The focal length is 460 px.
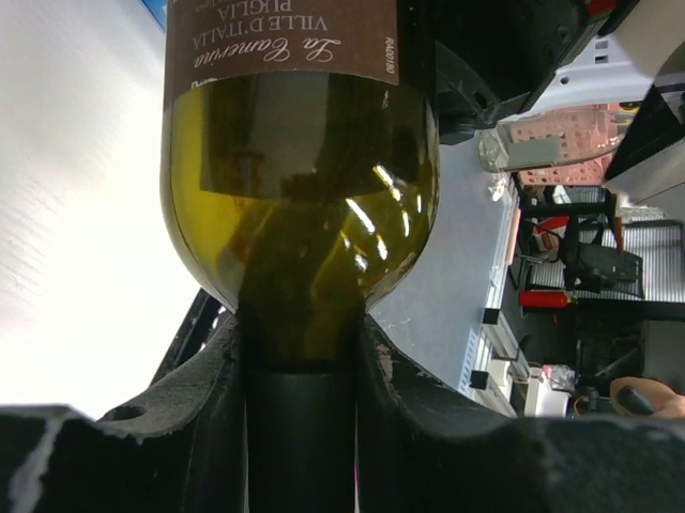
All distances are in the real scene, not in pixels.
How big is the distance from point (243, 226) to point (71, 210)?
18.5 centimetres

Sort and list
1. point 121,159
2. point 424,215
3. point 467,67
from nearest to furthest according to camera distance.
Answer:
point 424,215 < point 467,67 < point 121,159

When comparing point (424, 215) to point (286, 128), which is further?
point (424, 215)

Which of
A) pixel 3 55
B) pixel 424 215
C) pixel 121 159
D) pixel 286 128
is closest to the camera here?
pixel 286 128

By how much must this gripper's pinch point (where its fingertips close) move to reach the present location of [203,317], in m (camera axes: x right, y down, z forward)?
(-0.084, 0.024, 0.169)

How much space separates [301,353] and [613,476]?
84 mm

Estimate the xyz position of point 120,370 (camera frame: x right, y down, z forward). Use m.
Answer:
(-0.132, 0.068, 0.264)

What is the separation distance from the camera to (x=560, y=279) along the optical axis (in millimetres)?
3649

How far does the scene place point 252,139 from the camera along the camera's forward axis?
0.101 metres

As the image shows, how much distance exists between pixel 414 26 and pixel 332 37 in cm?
2.7

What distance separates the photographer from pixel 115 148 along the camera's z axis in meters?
0.262

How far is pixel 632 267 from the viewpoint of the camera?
330.4 cm

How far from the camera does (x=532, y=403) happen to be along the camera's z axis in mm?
904

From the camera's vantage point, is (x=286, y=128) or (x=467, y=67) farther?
(x=467, y=67)

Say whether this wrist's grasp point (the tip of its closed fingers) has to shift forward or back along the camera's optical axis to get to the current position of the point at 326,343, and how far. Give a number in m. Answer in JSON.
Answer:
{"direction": "back", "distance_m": 0.036}

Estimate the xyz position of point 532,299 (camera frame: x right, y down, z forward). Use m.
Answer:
(1.486, 0.342, 3.750)

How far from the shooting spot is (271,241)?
0.105 m

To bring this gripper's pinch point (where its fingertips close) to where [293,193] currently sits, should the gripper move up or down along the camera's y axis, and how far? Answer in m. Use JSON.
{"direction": "up", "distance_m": 0.033}

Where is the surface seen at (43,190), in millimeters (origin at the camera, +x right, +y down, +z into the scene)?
(-156, -34, 228)

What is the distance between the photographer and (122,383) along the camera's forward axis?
265 millimetres

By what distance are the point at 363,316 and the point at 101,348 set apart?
198 millimetres

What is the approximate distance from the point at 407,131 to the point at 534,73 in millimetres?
83

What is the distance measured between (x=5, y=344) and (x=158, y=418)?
205 mm

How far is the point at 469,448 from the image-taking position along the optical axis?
1.64 inches

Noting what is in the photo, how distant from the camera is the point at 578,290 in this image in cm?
359.7

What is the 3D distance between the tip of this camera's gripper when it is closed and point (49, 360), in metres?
0.167

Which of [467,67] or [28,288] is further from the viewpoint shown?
[28,288]
